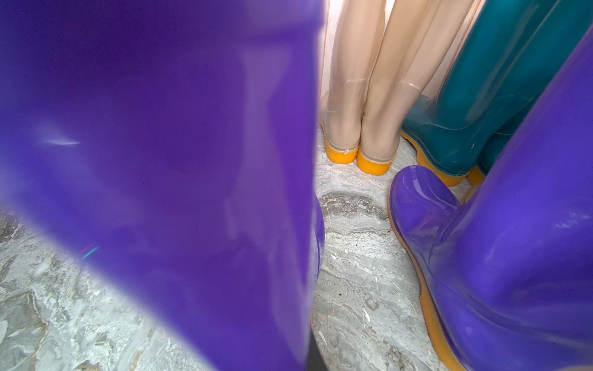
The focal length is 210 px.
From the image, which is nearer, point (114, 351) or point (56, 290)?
point (114, 351)

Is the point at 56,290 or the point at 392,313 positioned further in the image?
the point at 56,290

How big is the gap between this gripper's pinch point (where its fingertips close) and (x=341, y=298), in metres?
0.182

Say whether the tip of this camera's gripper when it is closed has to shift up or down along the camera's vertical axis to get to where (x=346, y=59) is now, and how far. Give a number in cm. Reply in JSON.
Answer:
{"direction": "up", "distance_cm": 19.4}

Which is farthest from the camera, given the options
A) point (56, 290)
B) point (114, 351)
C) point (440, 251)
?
point (56, 290)

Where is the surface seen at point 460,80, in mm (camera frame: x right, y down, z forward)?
(262, -142, 307)

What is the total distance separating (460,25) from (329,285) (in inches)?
11.73

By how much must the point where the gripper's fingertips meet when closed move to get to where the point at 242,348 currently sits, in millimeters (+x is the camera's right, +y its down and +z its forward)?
(-43, 104, 113)

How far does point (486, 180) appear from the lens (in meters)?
0.167

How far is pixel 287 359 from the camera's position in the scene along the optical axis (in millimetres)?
62

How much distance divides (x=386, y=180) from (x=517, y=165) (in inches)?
8.83

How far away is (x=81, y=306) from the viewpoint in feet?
0.842

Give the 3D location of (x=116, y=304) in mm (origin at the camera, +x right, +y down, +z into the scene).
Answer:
(-208, 141, 257)

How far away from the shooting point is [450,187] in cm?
34.5

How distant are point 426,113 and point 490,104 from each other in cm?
12.5

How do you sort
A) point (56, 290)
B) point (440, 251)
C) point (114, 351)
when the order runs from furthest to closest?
point (56, 290) > point (114, 351) > point (440, 251)

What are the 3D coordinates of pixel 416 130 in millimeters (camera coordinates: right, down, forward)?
(251, -94, 393)

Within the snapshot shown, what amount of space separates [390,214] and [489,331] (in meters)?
0.154

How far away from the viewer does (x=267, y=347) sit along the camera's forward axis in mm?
75

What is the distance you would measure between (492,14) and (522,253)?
11.39 inches

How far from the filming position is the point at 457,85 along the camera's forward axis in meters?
0.312

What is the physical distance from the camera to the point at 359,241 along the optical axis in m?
0.293

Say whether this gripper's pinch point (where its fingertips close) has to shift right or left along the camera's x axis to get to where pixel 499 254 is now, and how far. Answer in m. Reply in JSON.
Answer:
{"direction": "right", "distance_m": 0.157}

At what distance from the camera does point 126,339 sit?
0.760 feet

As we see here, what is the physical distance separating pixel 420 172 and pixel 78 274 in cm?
50.6

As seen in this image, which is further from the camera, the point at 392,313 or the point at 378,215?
the point at 378,215

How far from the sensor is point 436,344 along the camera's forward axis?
20.9 centimetres
